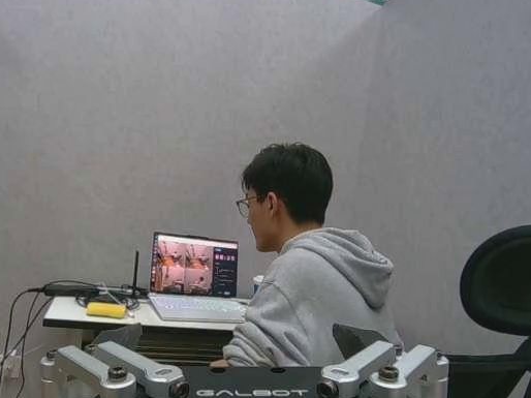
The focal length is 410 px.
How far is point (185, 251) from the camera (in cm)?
153.7
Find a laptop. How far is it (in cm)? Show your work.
Pixel: (192, 269)
Edge pixels: (151, 275), (236, 280)
Size in the image = √((236 − 151)² + (280 − 275)²) = 85 px
True size ≈ 33.6 cm
Depth = focal length × true size / size in the image = 410 × 33.6 / 85 = 162.1 cm
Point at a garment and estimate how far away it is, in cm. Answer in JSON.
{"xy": [328, 279], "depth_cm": 74.1}
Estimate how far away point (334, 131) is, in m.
1.87
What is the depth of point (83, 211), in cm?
160.8
